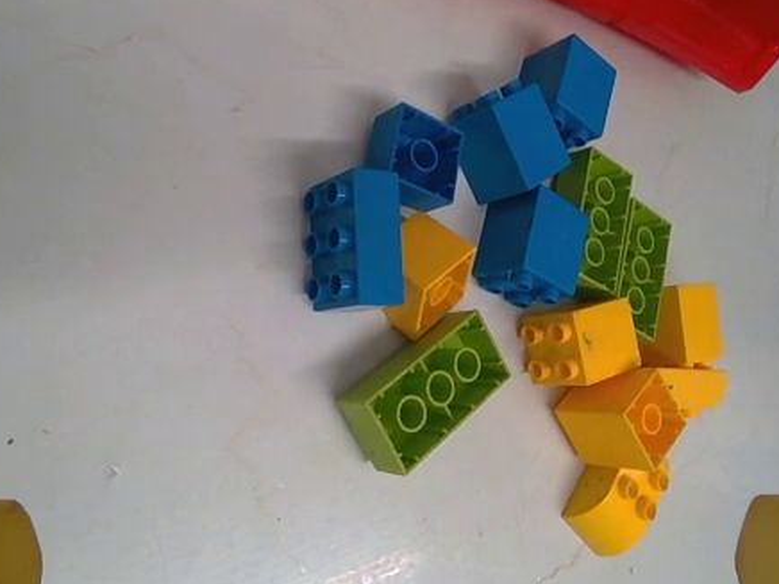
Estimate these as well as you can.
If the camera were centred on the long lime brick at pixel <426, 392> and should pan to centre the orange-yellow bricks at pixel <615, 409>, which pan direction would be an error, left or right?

Left

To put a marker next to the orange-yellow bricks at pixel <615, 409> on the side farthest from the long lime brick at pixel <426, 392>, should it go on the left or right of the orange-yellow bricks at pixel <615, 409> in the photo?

Right

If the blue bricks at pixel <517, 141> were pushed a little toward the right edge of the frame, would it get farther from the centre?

Yes

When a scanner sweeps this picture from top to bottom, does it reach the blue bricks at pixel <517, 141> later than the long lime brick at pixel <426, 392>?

No

